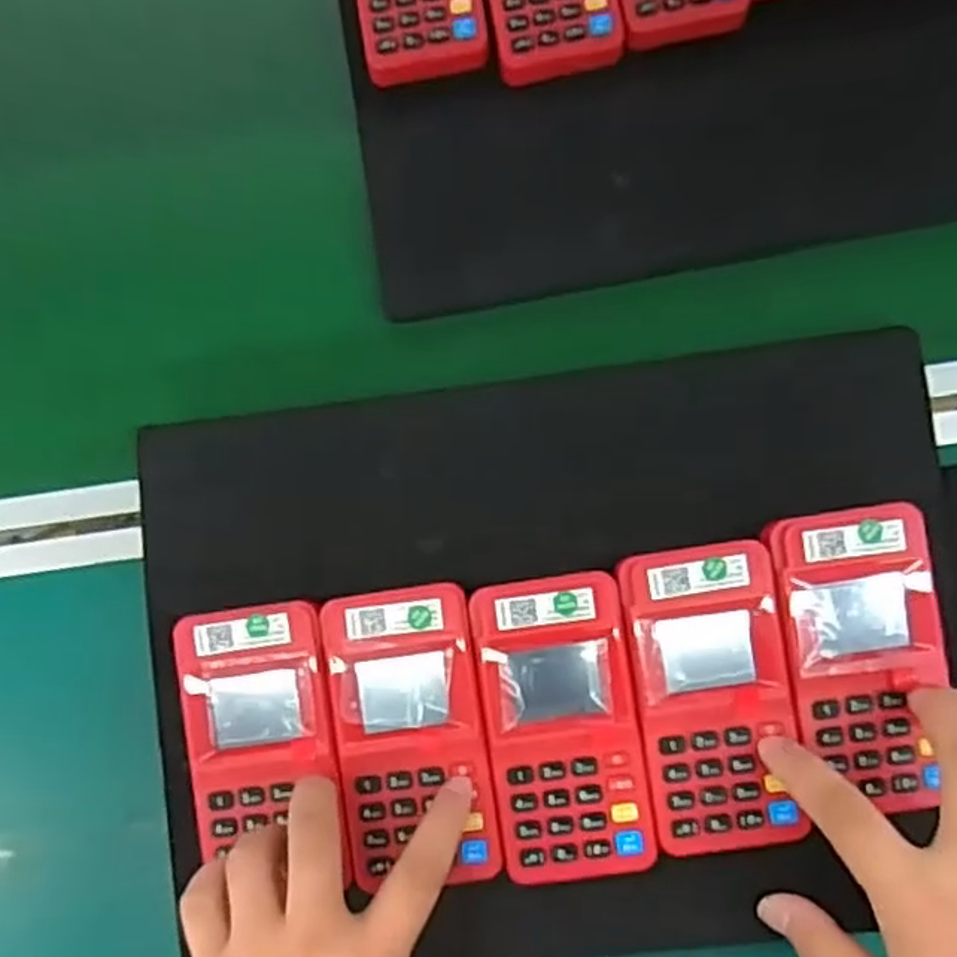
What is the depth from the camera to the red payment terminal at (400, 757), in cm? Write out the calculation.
Edge pixels: (415, 586), (455, 884)
True size parallel to the image plane ≈ 12.4 cm
Apparent size = √((455 − 415)² + (884 − 586)²) = 301 px
Focal length ≈ 910 px
Depth = focal length × true size / apparent size = 910 × 12.4 / 301 = 37.5 cm
